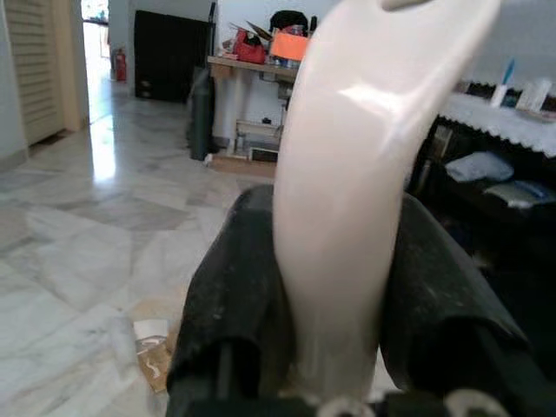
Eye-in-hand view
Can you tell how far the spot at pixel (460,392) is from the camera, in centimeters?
The depth is 7.4 centimeters.
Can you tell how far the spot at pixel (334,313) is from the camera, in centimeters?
The depth is 6.3 centimeters.
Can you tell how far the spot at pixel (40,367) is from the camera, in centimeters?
The depth is 88.8 centimeters.
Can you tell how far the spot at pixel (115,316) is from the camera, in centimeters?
The depth is 106.3 centimeters.
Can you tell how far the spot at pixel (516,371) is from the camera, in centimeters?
The depth is 6.8 centimeters.
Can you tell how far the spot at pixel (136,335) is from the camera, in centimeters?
The depth is 100.8 centimeters.
